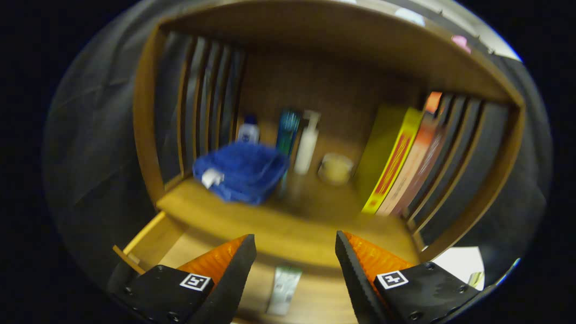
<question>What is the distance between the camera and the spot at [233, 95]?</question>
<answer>49.1 centimetres.</answer>
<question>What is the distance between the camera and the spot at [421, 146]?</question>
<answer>30.8 centimetres.</answer>
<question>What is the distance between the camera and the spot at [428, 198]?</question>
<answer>30.4 centimetres.</answer>
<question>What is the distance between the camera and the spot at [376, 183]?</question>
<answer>36.5 centimetres.</answer>
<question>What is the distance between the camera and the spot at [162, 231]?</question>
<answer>27.5 centimetres.</answer>
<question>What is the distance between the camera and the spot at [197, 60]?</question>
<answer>28.7 centimetres.</answer>
